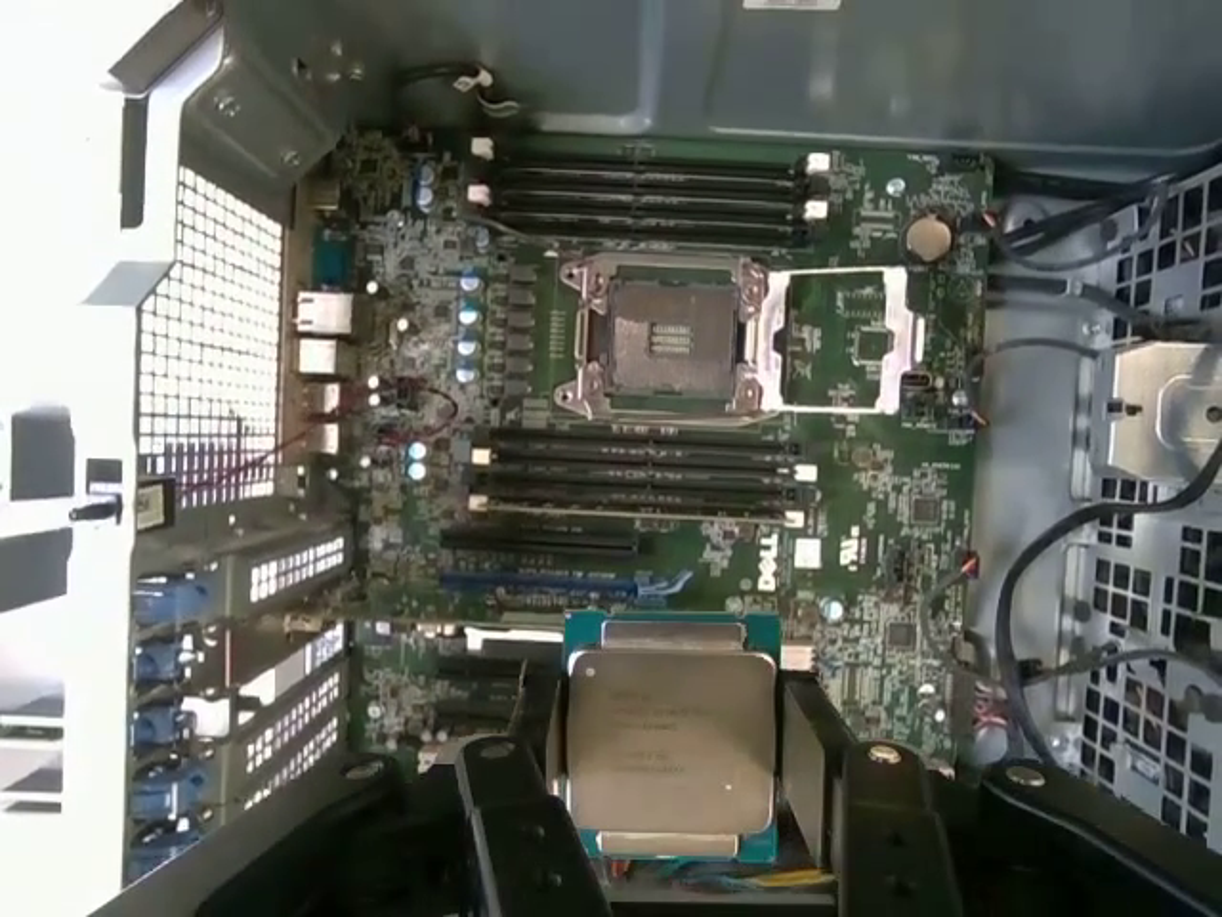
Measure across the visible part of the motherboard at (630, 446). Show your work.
Real size ≈ 28.8 cm
Opposite edges: (348, 437), (972, 457)
Size in pixels = sqrt((972 - 348)^2 + (457 - 437)^2) = 624 px
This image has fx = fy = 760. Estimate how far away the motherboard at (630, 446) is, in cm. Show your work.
Depth = focal length * real size / size in pixels = 760 * 28.8 / 624 = 35.1 cm
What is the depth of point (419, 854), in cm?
10.1
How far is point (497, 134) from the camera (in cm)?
34.0
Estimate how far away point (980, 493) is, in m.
0.364
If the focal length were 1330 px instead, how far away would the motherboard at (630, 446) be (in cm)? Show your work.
Depth = focal length * real size / size in pixels = 1330 * 28.8 / 624 = 61.4 cm
